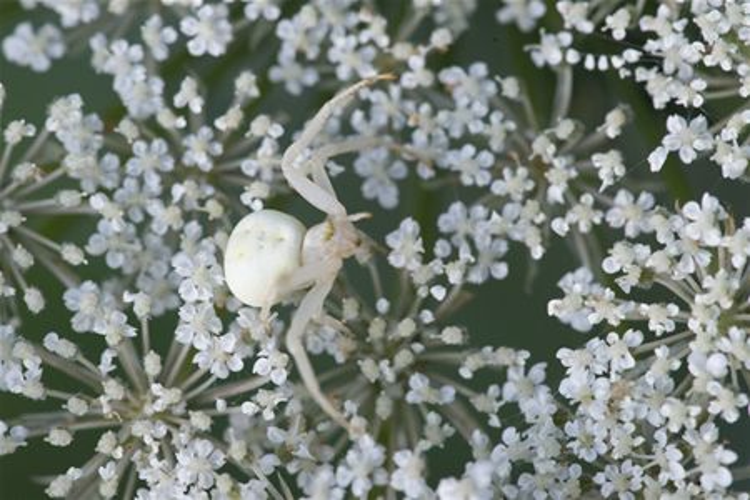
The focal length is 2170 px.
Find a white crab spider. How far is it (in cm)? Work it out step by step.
Location: (300, 249)
Edges: (314, 399), (340, 92)
Apparent size = √((340 − 314)² + (399 − 92)²) = 308 px
True size ≈ 2.0 cm
Depth = focal length × true size / apparent size = 2170 × 2.0 / 308 = 14.1 cm
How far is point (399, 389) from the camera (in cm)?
14.5
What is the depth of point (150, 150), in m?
0.150
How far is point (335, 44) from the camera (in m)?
0.153
